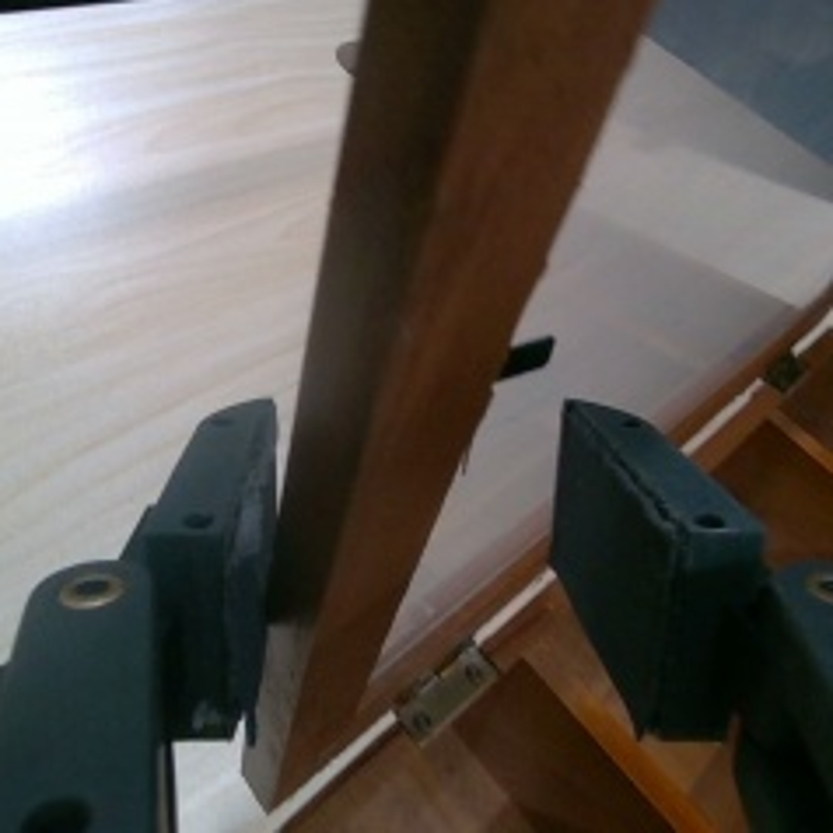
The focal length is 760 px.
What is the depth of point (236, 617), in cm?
7.8
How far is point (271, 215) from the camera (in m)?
0.313
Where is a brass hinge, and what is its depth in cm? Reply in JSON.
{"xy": [453, 684], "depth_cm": 15.9}
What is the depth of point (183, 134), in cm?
33.2
